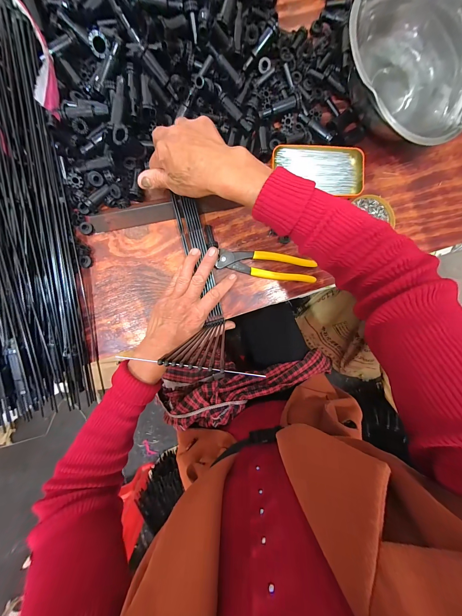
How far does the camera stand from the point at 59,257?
0.33 metres

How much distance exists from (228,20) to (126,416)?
1.807 feet

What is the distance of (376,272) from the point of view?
0.21 metres

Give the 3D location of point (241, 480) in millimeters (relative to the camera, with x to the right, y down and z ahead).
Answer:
(12, 199, 259)

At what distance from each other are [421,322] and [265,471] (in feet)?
0.75

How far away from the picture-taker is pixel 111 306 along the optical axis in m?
0.36

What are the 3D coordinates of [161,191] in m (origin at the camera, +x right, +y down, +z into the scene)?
(-0.111, -0.186, 0.358)

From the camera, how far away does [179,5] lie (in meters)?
0.30

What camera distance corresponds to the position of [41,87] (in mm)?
291

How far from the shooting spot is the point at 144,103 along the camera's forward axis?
0.31 metres

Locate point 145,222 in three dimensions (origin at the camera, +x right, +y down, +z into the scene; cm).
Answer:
(-13.6, -13.6, 35.6)

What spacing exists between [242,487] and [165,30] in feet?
1.86

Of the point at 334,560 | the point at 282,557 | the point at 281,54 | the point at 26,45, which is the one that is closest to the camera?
the point at 334,560

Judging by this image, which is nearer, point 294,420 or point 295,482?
point 295,482

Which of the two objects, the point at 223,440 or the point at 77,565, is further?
the point at 223,440

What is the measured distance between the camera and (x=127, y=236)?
35.8 cm

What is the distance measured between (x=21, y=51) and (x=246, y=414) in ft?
2.16

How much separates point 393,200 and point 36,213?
1.811ft

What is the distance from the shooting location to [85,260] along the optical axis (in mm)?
346

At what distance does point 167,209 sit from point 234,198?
15.4 cm

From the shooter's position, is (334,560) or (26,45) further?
(26,45)

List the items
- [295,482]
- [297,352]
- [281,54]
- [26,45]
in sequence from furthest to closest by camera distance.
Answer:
[297,352] > [281,54] > [26,45] > [295,482]

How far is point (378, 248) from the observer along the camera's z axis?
212 millimetres
